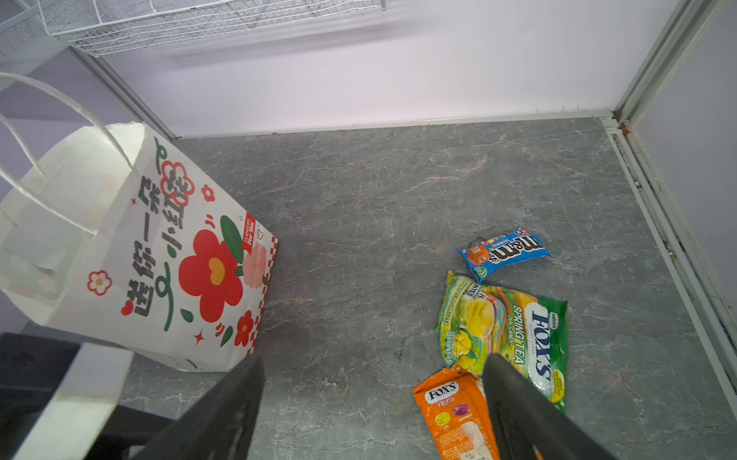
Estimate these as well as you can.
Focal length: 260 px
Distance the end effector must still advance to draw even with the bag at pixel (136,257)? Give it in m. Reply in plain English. 0.136 m along the approach axis.
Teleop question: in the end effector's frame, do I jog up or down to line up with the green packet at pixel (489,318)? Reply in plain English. In the gripper's frame, pointing straight at the green packet at pixel (489,318) requires the gripper to move down.
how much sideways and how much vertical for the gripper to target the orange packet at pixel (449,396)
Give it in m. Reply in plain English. Slide 0.094 m to the right and 0.226 m down.
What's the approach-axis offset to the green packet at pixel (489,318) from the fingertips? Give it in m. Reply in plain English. I'd say 0.176 m.
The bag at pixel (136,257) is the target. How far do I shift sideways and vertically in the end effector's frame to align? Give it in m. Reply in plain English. To line the gripper up with the bag at pixel (136,257) in its own frame, it should move 0.211 m to the left and 0.045 m down.
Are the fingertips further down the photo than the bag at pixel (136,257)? Yes.
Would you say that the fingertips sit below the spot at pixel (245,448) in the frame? No.
